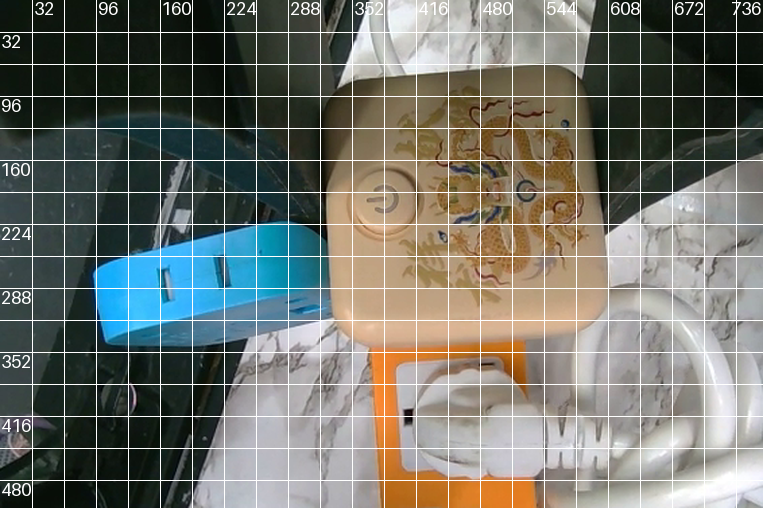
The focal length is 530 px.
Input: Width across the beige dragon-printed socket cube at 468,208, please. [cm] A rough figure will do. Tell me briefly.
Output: It's about 5 centimeters across.
